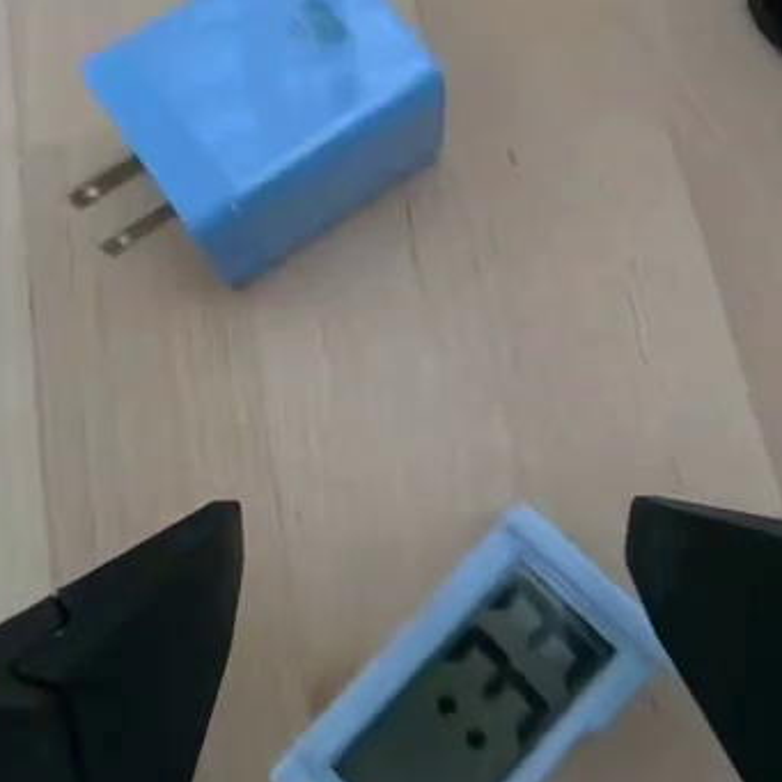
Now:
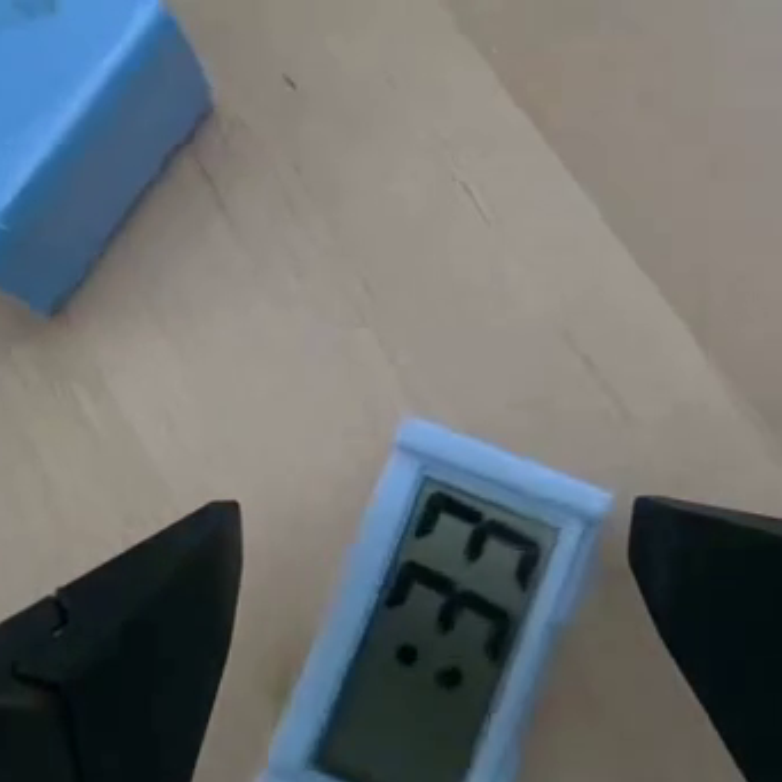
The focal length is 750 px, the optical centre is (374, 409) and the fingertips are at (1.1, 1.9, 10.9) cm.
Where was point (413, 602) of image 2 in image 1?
[469, 663]
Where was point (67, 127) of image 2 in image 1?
[318, 144]
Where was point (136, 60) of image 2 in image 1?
[399, 103]
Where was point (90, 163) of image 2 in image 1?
[323, 179]
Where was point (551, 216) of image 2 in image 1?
[699, 360]
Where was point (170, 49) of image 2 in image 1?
[428, 100]
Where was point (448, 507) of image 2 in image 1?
[528, 594]
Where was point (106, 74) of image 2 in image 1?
[370, 109]
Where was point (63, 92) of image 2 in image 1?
[327, 114]
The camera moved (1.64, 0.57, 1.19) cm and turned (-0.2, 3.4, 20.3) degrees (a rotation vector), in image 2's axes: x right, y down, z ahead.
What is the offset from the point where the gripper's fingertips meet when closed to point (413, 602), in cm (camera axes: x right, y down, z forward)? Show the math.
In image 1: (469, 663)
Lens distortion: small
Corrected for the turn = (469, 663) rotated by (0.2, -3.4, -20.3) degrees = (506, 617)
Parallax in x = 506 - 413 = 93 px
Pixels from centre = 506 - 374 = 132 px
Depth = (focal length · move right - pixels from centre · move ahead) / parallax = (750 · 1.64 - 132 · 1.19) / 93 = (1230 - 157.08) / 93 = 1072.92 / 93 = 11.5 cm
Right of the camera = (x - centre x) · depth / focal length = (413 - 374) · 11.5 / 750 = 0.6 cm
Down from the camera = (y - centre y) · depth / focal length = (602 - 409) · 11.5 / 750 = 3.0 cm
Offset = (right, down, depth) - fingertips = (0.6, 3.0, 11.5) - (1.1, 1.9, 10.9) = (-0.5, 1.1, 0.6) cm
If I closed now, would that point be between the fingertips? maybe
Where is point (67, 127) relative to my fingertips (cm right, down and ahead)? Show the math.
In image 1: (318, 144)
Lens distortion: small
Corrected for the turn = (318, 144) rotated by (0.2, -3.4, -20.3) degrees = (184, 183)
Parallax in x = 184 - 67 = 117 px
Pixels from centre = 184 - 374 = -190 px
Depth = (focal length · move right - pixels from centre · move ahead) / parallax = (750 · 1.64 - (-190) · 1.19) / 117 = (1230 - (-226.1)) / 117 = 1456.1 / 117 = 12.4 cm
Right of the camera = (x - centre x) · depth / focal length = (67 - 374) · 12.4 / 750 = -5.1 cm
Down from the camera = (y - centre y) · depth / focal length = (127 - 409) · 12.4 / 750 = -4.7 cm
Offset = (right, down, depth) - fingertips = (-5.1, -4.7, 12.4) - (1.1, 1.9, 10.9) = (-6.2, -6.6, 1.5) cm
If I closed now, would that point be between the fingertips? no
